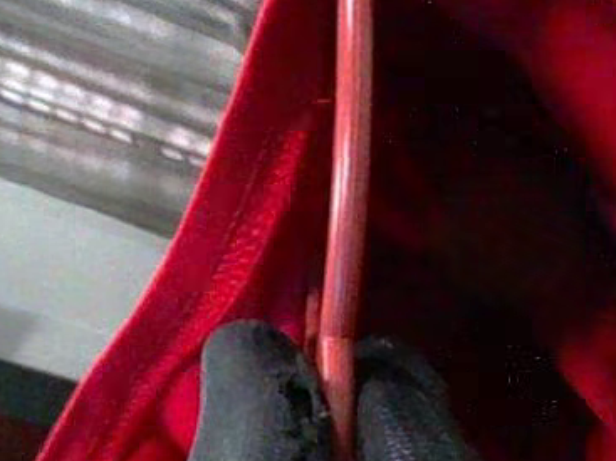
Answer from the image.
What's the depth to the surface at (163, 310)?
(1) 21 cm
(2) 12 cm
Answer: 2
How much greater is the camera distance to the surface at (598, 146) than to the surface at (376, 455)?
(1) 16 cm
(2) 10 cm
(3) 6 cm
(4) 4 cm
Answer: 4
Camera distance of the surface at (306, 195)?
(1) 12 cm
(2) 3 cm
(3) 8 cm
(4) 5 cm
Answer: 1
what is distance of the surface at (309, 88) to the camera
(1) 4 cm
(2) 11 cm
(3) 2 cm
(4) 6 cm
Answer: 2
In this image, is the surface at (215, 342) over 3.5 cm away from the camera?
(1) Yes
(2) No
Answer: 1
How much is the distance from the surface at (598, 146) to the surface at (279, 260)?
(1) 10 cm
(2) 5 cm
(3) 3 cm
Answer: 2
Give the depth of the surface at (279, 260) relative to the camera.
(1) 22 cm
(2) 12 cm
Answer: 2
